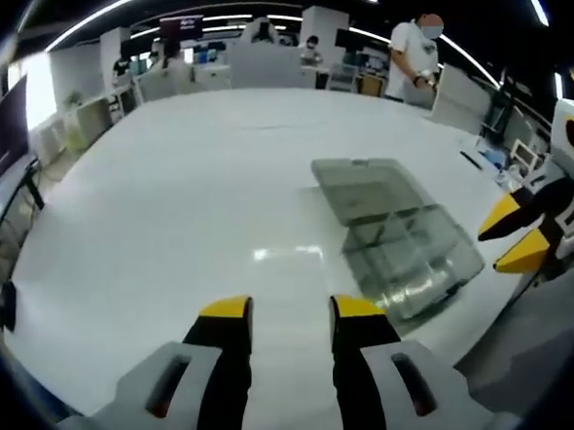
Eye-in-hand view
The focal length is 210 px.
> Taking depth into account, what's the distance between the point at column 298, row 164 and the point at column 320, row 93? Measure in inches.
30.0 in
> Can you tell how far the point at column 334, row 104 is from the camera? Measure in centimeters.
74.0 cm
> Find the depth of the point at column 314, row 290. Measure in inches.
7.8 in
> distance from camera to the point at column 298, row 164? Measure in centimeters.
36.7 cm
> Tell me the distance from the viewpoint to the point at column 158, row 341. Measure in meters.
0.140 m
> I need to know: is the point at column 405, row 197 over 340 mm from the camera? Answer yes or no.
no
